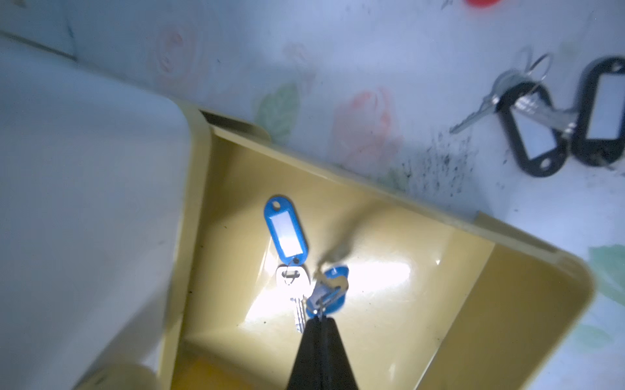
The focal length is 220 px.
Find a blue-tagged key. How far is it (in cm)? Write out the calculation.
Position in the image: (283, 224)
Edges: (273, 197), (297, 264)
Span in the image = √((297 - 273)² + (264 - 197)²) = 71 px
Real span ≈ 4.9 cm
Depth = focal length × real span / span in the image = 220 × 4.9 / 71 = 15.2 cm
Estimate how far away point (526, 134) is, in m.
0.117
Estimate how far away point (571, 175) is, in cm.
11.6
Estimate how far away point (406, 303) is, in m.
0.150
